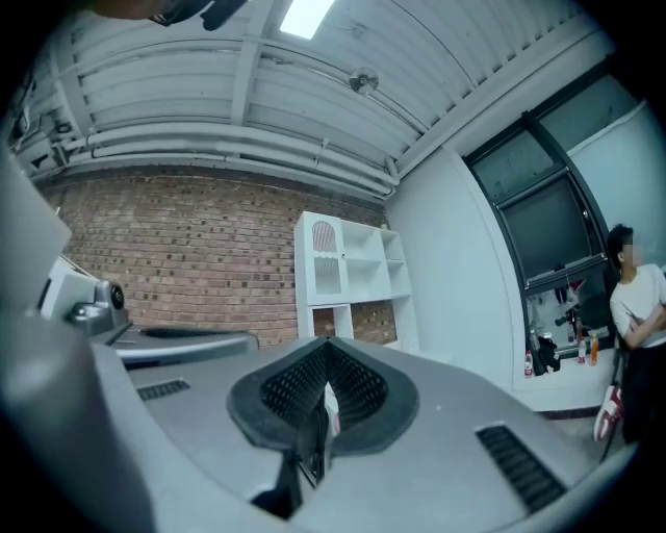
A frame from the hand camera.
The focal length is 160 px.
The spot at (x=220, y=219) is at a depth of 1.07 m.
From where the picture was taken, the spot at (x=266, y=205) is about 1.30 m away.
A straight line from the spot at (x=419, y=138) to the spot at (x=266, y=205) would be 1.84 m long.
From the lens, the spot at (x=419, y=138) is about 1.39 m away.
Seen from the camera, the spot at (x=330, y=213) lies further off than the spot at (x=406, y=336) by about 0.28 m.
